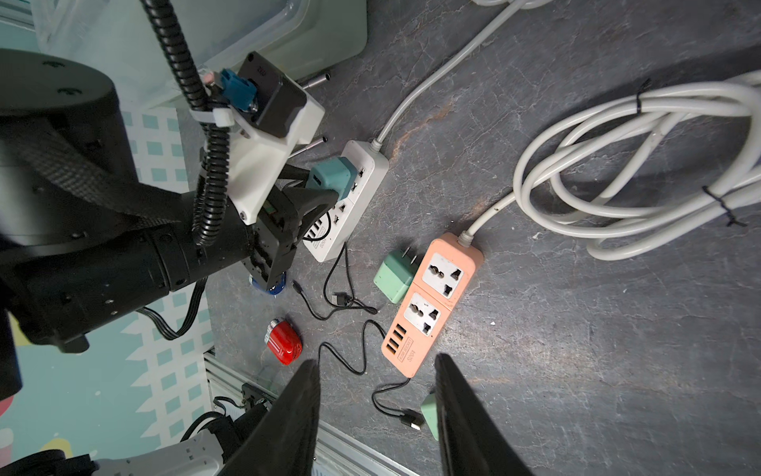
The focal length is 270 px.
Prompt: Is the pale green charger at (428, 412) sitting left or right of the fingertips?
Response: Right

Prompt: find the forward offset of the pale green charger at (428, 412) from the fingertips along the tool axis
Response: 12.4 centimeters

